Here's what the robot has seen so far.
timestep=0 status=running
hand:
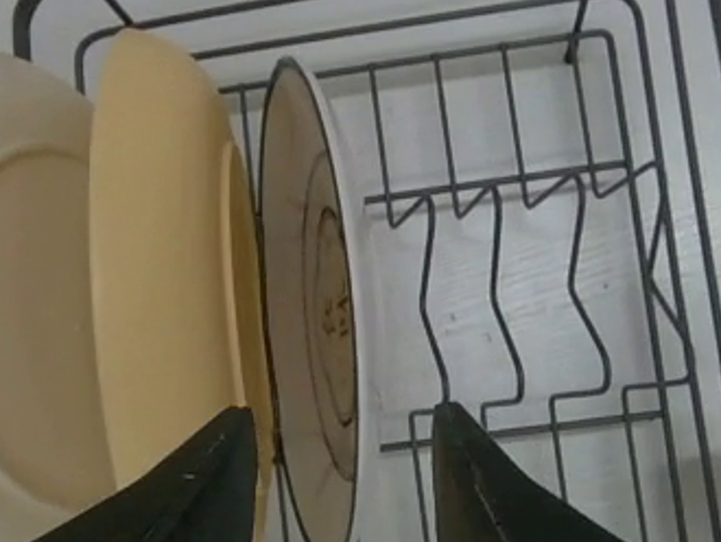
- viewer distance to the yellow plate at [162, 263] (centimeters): 20.8
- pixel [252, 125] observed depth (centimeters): 42.1
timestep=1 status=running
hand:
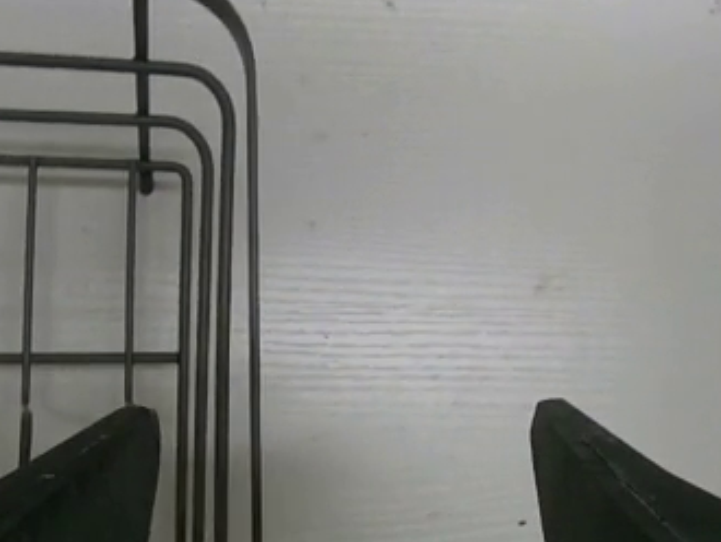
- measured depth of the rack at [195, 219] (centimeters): 29.6
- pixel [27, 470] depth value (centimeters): 11.1
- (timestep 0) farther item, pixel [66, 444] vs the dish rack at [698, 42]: dish rack at [698, 42]
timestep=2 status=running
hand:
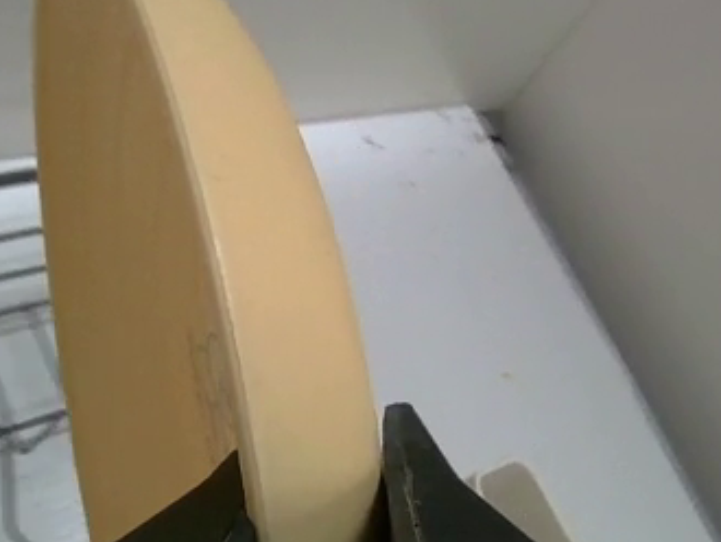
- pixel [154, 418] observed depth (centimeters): 24.8
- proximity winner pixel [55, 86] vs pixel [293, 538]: pixel [293, 538]
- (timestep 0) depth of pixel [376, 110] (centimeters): 41.5
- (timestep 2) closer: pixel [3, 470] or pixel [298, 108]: pixel [3, 470]
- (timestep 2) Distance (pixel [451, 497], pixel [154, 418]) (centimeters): 16.7
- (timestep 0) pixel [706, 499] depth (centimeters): 37.3
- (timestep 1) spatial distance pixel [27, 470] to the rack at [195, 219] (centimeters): 19.1
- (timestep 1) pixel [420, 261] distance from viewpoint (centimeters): 30.7
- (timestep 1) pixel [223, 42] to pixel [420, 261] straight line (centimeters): 10.3
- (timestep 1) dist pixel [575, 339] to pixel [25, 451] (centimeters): 19.3
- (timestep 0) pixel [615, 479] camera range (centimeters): 37.9
